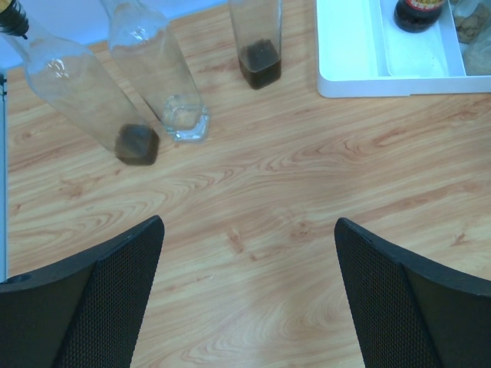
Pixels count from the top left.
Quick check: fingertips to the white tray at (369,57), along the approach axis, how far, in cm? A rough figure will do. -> 38 cm
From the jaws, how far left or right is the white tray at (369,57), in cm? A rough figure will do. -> right 19 cm
